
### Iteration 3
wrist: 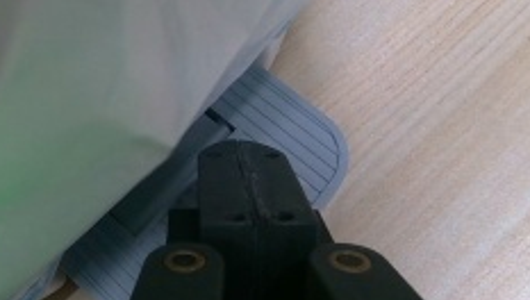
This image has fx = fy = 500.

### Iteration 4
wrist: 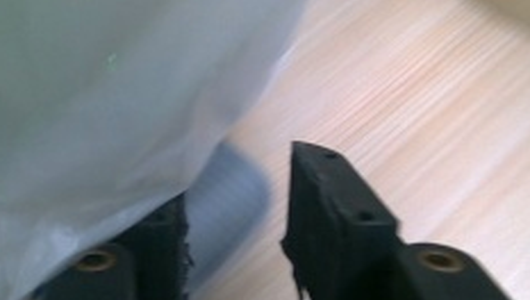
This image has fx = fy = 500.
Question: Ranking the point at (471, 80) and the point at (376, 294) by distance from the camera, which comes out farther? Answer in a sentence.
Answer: The more distant is the point at (471, 80).

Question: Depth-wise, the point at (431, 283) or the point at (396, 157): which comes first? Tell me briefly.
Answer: The point at (431, 283), I think.

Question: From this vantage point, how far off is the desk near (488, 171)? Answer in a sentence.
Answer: It's roughly 195 mm from the lens.

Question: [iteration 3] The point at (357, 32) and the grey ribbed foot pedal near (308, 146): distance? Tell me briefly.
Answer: Around 43 mm, point to point.

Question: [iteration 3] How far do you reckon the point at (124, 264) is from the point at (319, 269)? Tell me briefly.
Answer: Somewhere around 49 mm.

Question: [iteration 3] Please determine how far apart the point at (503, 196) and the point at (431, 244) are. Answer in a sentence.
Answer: It comes to 20 mm.

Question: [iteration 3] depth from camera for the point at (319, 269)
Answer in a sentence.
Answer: It's 68 mm away.

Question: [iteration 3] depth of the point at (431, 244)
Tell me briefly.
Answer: Maybe 118 mm.

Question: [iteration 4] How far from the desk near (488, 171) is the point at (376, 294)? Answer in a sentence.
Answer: They're about 133 mm apart.

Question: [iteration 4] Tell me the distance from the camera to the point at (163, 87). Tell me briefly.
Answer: Close to 199 mm.

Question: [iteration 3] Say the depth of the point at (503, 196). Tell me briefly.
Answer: Roughly 122 mm.

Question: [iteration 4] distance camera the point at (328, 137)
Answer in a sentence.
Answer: It's 194 mm away.

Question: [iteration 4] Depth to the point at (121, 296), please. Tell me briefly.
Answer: About 65 mm.

